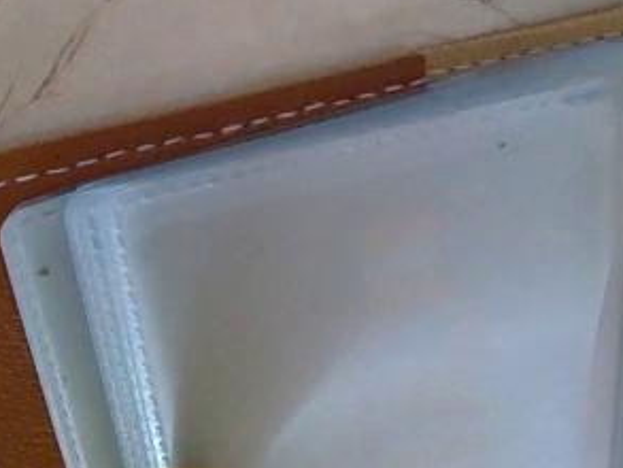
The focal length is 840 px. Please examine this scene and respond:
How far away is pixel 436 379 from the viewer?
9.7 cm

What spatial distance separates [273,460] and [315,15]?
1.91 inches

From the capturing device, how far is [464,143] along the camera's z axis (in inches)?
3.39

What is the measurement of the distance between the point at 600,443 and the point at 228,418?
0.05m

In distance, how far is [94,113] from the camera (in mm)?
82

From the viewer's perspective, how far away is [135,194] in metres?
0.08

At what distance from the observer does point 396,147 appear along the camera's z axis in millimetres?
84

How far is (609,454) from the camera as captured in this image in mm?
113

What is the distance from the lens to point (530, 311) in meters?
0.10

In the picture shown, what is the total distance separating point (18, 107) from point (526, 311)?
2.33 inches

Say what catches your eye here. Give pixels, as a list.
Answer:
- clear sleeves (364, 303)

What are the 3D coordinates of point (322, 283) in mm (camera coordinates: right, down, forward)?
(1, 5, 87)

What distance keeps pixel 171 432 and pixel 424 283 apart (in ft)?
0.10

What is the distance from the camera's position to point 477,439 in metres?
0.10

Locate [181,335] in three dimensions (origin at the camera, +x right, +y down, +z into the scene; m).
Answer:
(-0.013, 0.010, 0.085)
